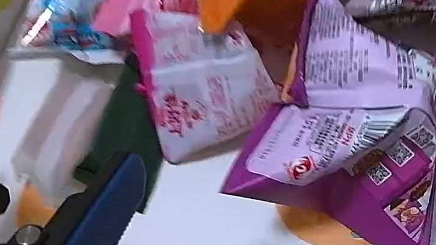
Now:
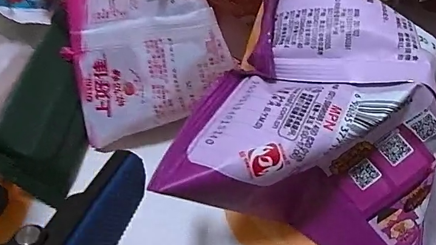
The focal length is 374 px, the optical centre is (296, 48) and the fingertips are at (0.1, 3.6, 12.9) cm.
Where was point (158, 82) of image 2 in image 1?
[219, 109]
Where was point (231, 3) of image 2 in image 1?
[271, 38]
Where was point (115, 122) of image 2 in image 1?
[186, 141]
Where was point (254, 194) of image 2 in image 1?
[297, 192]
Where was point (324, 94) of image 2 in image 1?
[342, 118]
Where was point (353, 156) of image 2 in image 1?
[369, 160]
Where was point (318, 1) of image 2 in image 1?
[337, 45]
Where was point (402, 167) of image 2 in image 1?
[407, 167]
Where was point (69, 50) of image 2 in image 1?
[142, 86]
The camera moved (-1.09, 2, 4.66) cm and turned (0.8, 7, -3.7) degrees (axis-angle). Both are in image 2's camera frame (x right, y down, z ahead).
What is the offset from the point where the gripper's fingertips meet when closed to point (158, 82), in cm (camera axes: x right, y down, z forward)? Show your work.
Same point in image 1: (219, 109)
Lens distortion: small
Without the rotation = (219, 109) rotated by (-0.8, -7, 3.7) degrees = (166, 110)
Parallax in y = 110 - 82 = 28 px
Pixels from centre = 110 - 48 = 62 px
Depth = (focal length * move down - pixels from centre * move ahead) / parallax = (374 * 2 - 62 * 4.66) / 28 = (748 - 288.92) / 28 = 459.08 / 28 = 16.4 cm
Right of the camera: about -6.4 cm
Down from the camera: about 1.6 cm
Offset = (right, down, depth) - fingertips = (-6.4, 1.6, 16.4) - (0.1, 3.6, 12.9) = (-6.5, -2.0, 3.5) cm
If I closed now, would that point be between the fingertips? no
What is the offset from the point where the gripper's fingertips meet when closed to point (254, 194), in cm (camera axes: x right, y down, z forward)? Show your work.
Same point in image 1: (297, 192)
Lens distortion: too large to triangulate
Estimated depth: about 11.6 cm
Right of the camera: about -1.4 cm
Down from the camera: about 4.8 cm
Offset = (right, down, depth) - fingertips = (-1.4, 4.8, 11.6) - (0.1, 3.6, 12.9) = (-1.5, 1.2, -1.3) cm
If I closed now, would that point be between the fingertips? yes
